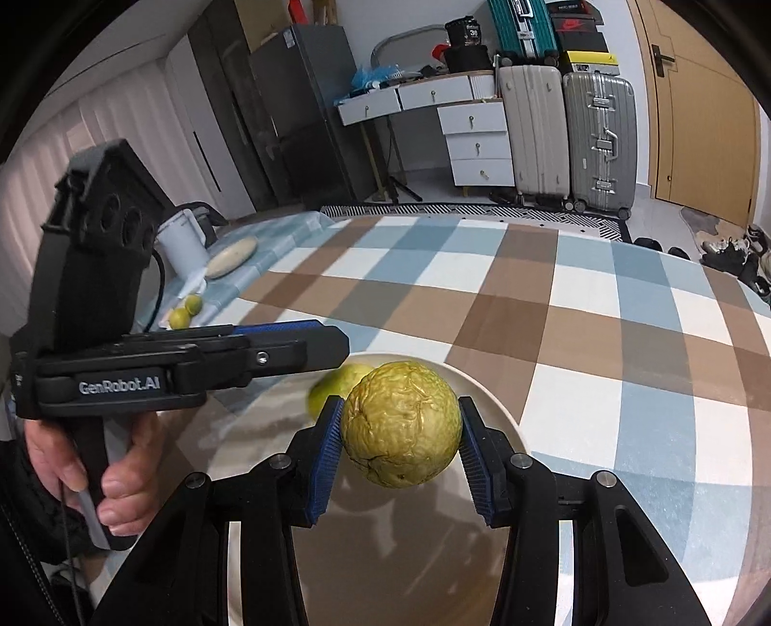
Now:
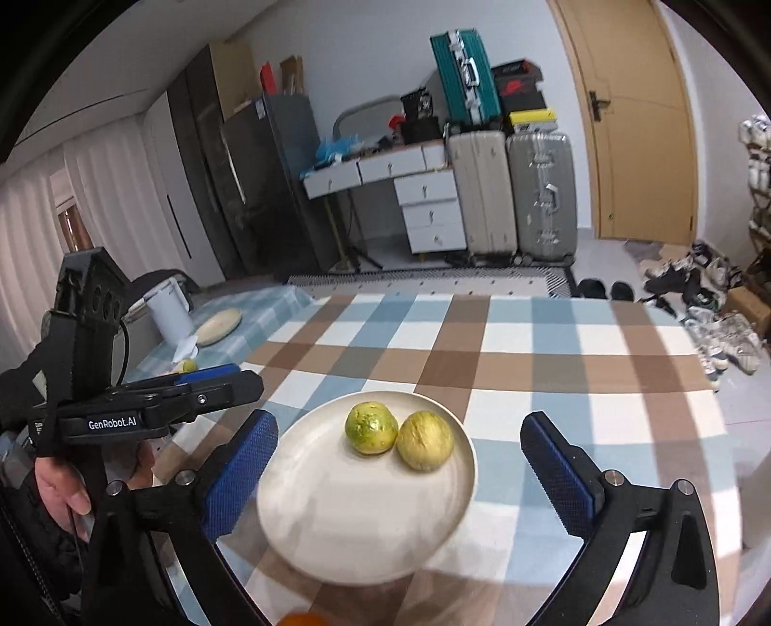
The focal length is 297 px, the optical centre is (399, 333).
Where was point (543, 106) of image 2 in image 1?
[604, 49]
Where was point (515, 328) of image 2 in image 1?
[593, 278]
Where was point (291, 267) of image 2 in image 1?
[324, 198]
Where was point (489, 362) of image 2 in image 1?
[561, 323]
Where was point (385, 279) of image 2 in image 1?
[424, 211]
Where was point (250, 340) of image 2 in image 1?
[263, 270]
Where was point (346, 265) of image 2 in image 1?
[383, 195]
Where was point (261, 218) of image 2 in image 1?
[293, 148]
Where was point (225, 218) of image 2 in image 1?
[256, 150]
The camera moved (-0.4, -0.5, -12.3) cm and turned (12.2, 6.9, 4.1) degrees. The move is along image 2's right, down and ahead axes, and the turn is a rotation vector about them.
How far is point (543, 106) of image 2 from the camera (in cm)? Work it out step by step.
Match in image 1: (604, 49)
Lens distortion: too large to triangulate
Estimated depth ~ 116.5 cm
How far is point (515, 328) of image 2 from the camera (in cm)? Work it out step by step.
Match in image 1: (593, 278)
Lens distortion: too large to triangulate
Estimated depth ~ 39.0 cm
